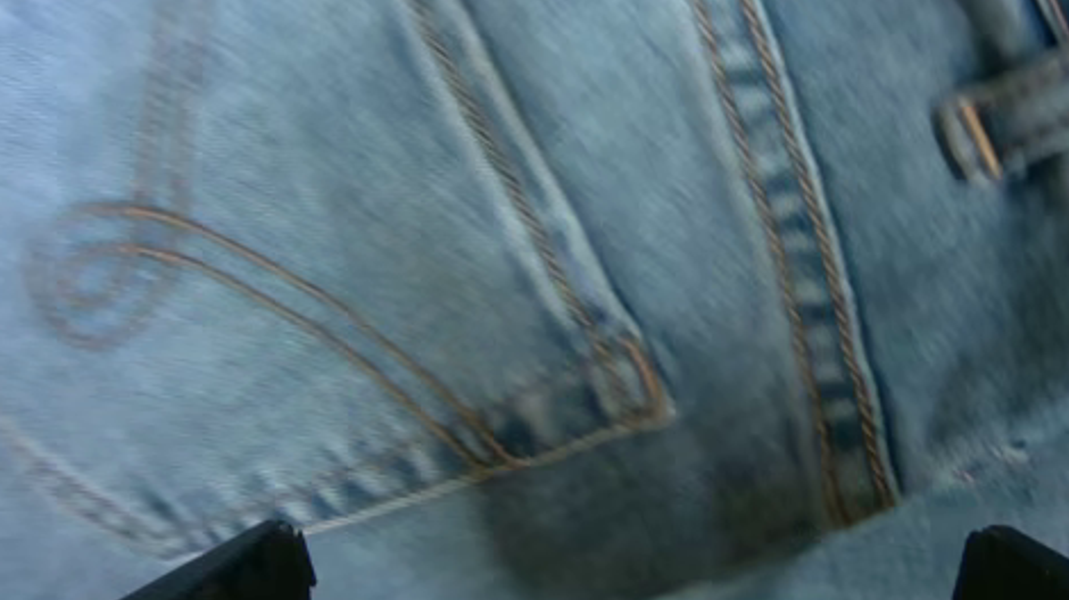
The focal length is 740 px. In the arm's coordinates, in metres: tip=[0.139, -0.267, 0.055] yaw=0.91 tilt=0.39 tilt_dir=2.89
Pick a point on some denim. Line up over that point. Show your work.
Denim: pixel (647, 248)
Going straight down, the gripper lands at: (664, 479)
Offset right in the image ≈ -0.003 m
Offset up in the image ≈ 0.040 m
Image right, in the arm's axes = (cos(yaw), sin(yaw)) = (cos(0.91), sin(0.91)) = (0.614, 0.790)
Image up, in the arm's axes = (-sin(yaw), cos(yaw)) = (-0.790, 0.614)
Move = offset right × image right + offset up × image up = -0.003 × (0.614, 0.790) + 0.040 × (-0.790, 0.614) = (-0.033, 0.022) m
New position = tip + move = (0.139, -0.267) + (-0.033, 0.022) = (0.106, -0.245) m
Distance to move = √((-0.033)² + 0.022²) = 0.040 m
Lined up before the move (within 0.02 m)? 0.040 ≥ 0.02, so no
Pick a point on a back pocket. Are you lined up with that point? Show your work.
Back pocket: pixel (292, 323)
Going straight down, the gripper lands at: (664, 479)
Offset right in the image ≈ -0.071 m
Offset up in the image ≈ 0.026 m
Image right, in the arm's axes = (cos(yaw), sin(yaw)) = (cos(0.91), sin(0.91)) = (0.614, 0.790)
Image up, in the arm's axes = (-sin(yaw), cos(yaw)) = (-0.790, 0.614)
Move = offset right × image right + offset up × image up = -0.071 × (0.614, 0.790) + 0.026 × (-0.790, 0.614) = (-0.064, -0.040) m
New position = tip + move = (0.139, -0.267) + (-0.064, -0.040) = (0.075, -0.307) m
Distance to move = √((-0.064)² + (-0.040)²) = 0.075 m
Lined up (within 0.02 m)? 0.075 ≥ 0.02, so no
